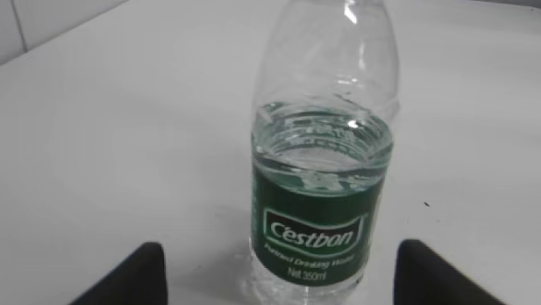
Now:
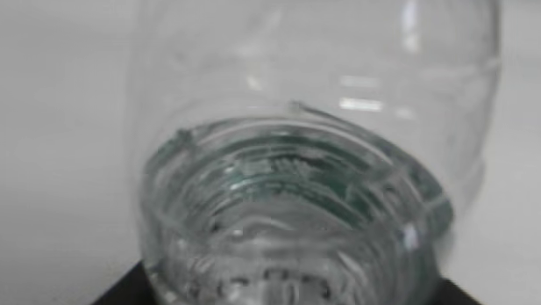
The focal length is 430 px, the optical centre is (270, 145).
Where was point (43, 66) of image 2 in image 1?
[159, 73]
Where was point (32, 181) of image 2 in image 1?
[169, 144]
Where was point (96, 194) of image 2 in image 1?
[211, 153]
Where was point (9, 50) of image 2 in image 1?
[132, 62]
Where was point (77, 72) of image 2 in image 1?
[183, 78]
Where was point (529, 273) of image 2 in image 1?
[499, 209]
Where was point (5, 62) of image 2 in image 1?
[132, 70]
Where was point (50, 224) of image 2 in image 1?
[186, 168]
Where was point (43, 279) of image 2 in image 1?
[188, 196]
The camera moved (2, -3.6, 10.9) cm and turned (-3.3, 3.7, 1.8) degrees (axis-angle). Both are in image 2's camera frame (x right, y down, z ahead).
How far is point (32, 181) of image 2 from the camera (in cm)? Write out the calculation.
Same point in image 1: (169, 144)
Lens distortion: small
Corrected for the turn = (169, 144) rotated by (3.3, -3.7, -1.8) degrees = (139, 123)
Disparity in x = 139 - 32 = 107 px
Pixels from centre = 139 - 270 = -131 px
Depth = (focal length * move right - pixels from centre * move ahead) / disparity = (430 * 2 - (-131) * 10.9) / 107 = (860 - (-1427.9)) / 107 = 2287.9 / 107 = 21.4 cm
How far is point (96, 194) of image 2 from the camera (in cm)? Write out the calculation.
Same point in image 1: (211, 153)
Lens distortion: small
Corrected for the turn = (211, 153) rotated by (3.3, -3.7, -1.8) degrees = (182, 130)
Disparity in x = 182 - 96 = 86 px
Pixels from centre = 182 - 270 = -88 px
Depth = (focal length * move right - pixels from centre * move ahead) / disparity = (430 * 2 - (-88) * 10.9) / 86 = (860 - (-959.2)) / 86 = 1819.2 / 86 = 21.2 cm
